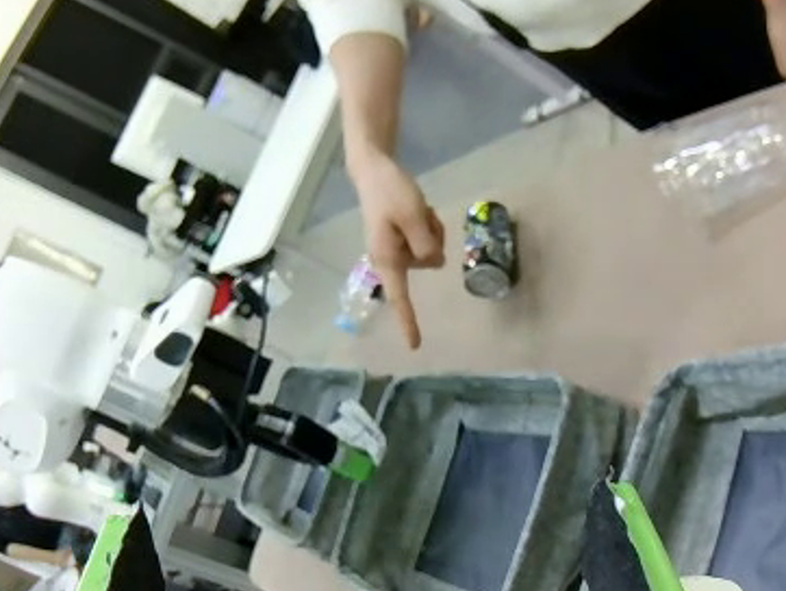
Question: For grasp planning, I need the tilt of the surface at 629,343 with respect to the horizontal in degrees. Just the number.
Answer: 0

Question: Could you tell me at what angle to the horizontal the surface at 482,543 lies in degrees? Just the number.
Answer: 2

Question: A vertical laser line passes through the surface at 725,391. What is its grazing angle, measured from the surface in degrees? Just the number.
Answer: 18

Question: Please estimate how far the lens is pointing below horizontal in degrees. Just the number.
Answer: 22

